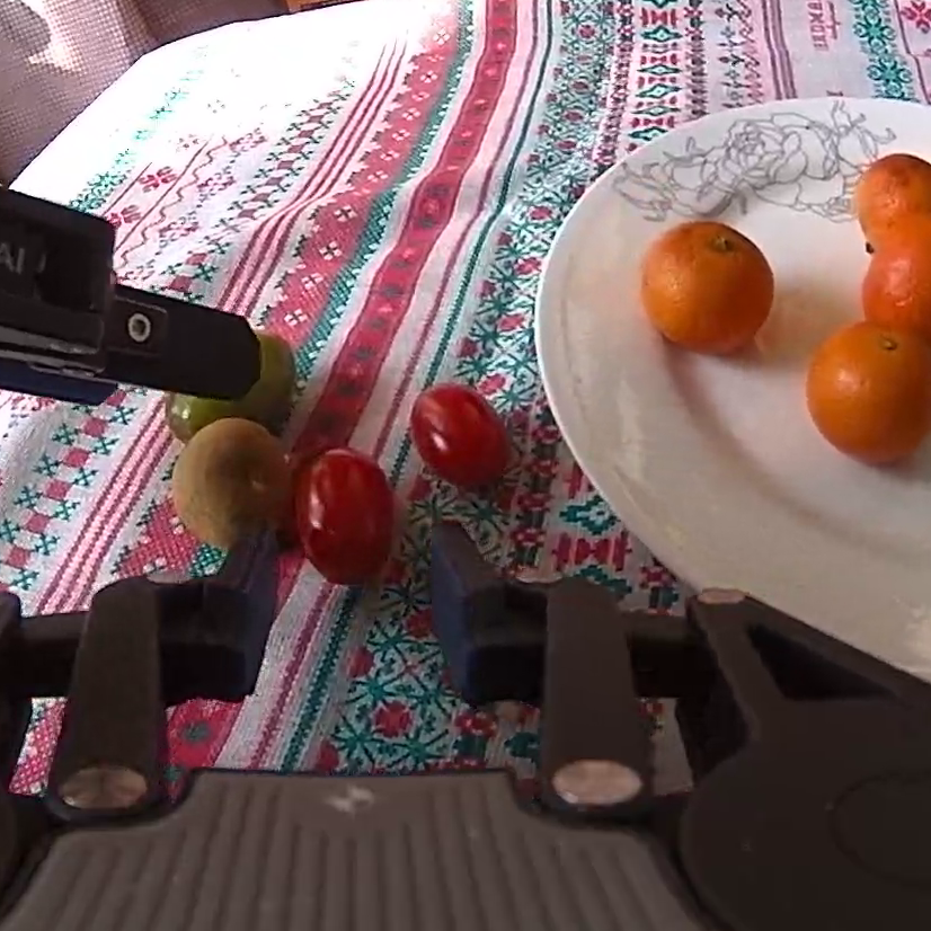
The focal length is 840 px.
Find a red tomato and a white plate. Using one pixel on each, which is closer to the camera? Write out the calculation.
Red tomato: at (344, 498), depth ≈ 16.9 cm
White plate: at (913, 564), depth ≈ 12.9 cm
Depths: 12.9 < 16.9
Closer: white plate
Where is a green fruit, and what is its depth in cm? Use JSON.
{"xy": [187, 422], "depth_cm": 19.6}
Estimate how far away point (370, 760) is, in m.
0.140
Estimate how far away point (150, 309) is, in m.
0.148
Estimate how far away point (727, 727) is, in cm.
6.6
